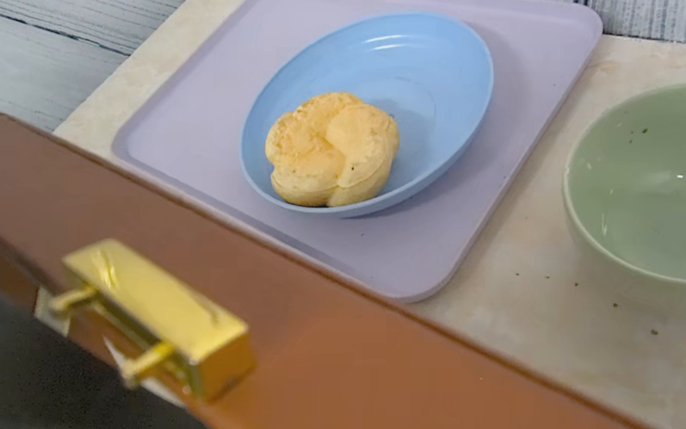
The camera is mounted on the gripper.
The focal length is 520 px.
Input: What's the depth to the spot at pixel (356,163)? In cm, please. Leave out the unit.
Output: 33.2
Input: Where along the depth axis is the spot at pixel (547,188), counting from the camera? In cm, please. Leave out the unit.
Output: 31.6
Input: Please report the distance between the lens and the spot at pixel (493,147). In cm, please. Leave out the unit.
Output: 34.5
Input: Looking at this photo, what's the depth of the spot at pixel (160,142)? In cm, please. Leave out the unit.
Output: 49.0
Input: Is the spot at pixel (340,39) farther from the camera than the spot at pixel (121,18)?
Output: No
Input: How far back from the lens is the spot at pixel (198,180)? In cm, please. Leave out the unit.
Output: 43.7
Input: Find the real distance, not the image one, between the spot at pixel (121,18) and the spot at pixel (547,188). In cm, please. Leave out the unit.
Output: 54.6
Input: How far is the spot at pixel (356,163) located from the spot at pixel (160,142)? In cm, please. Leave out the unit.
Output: 23.6
